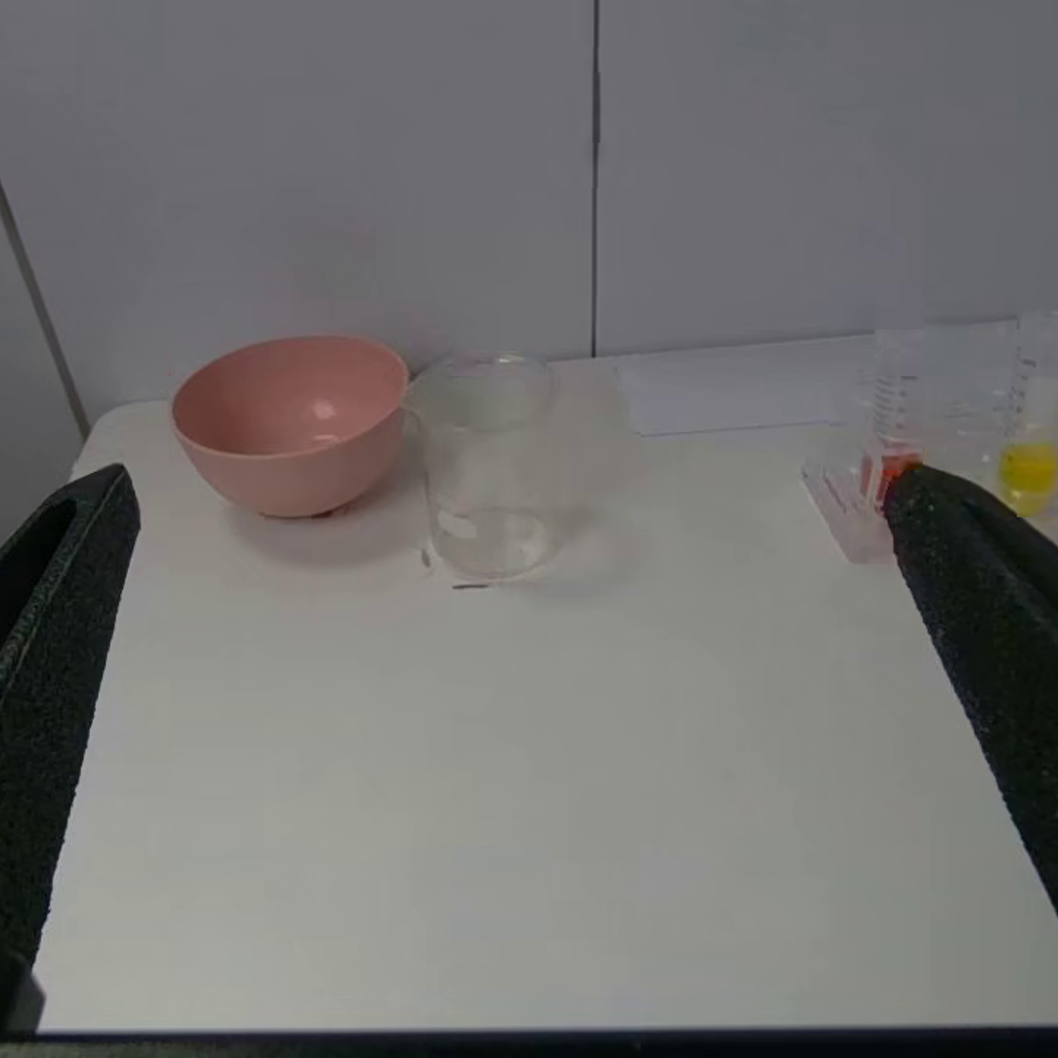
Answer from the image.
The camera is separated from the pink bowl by 642 millimetres.
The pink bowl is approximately 137 millimetres in width.
